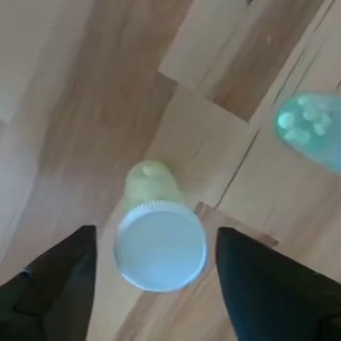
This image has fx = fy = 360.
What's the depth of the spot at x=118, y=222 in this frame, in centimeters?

about 17.1 centimeters

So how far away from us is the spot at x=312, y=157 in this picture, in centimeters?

about 14.2 centimeters

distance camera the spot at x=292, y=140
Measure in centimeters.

about 15.8 centimeters

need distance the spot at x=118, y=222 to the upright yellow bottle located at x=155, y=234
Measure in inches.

about 2.9 inches

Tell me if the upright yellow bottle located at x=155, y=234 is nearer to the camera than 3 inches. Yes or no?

no

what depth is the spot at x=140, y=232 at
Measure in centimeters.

about 10.0 centimeters

